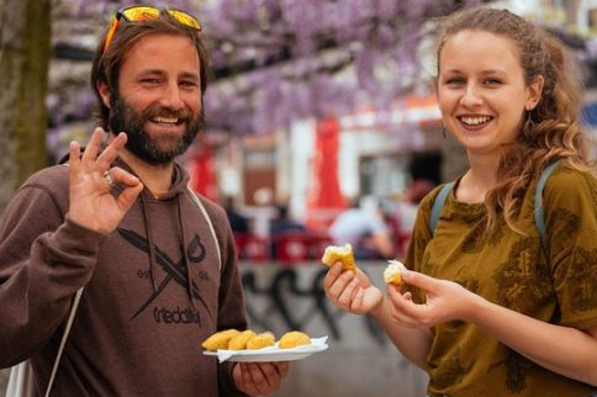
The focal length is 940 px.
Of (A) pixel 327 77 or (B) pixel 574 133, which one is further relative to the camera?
(A) pixel 327 77

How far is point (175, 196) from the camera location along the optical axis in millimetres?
2937

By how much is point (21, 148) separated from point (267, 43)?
2.99m

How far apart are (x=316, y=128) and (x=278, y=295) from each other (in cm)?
756

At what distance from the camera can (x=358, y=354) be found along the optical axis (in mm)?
9407

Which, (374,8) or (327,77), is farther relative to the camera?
(327,77)

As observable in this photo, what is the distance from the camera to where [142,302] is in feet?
8.83

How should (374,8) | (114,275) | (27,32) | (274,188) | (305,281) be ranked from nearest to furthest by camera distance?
(114,275)
(27,32)
(374,8)
(305,281)
(274,188)

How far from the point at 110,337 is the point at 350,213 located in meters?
9.74

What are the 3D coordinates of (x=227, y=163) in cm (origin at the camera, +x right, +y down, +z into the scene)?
(-256, -127, 3379)

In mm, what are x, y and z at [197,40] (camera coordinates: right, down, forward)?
(-325, -512, 3028)

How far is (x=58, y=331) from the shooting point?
2.63 meters

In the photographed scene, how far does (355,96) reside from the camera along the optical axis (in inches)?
509

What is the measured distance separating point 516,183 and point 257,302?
306 inches

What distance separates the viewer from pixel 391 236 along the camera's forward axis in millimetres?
12177

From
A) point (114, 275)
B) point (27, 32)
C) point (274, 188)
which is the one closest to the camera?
point (114, 275)

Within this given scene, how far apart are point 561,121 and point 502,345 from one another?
2.11ft

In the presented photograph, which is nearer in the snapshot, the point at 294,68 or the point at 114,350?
the point at 114,350

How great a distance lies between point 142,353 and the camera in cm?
266

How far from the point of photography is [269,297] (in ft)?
32.8

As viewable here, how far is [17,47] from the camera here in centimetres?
541

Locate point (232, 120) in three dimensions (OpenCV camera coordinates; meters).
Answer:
(-0.96, -1.14, 13.64)

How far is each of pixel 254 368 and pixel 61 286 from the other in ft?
2.32
